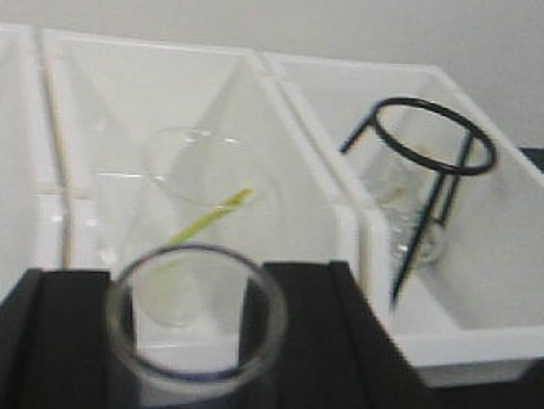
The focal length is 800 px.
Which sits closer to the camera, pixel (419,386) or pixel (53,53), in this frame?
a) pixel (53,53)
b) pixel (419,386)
b) pixel (419,386)
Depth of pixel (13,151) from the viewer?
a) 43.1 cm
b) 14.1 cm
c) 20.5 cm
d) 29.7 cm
a) 43.1 cm
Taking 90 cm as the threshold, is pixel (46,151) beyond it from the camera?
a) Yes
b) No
b) No
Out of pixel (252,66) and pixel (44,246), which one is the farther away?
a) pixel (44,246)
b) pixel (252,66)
b) pixel (252,66)
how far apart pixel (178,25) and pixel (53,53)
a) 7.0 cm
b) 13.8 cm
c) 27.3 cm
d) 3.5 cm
b) 13.8 cm
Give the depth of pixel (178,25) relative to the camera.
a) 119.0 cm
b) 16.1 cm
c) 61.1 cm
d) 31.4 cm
c) 61.1 cm
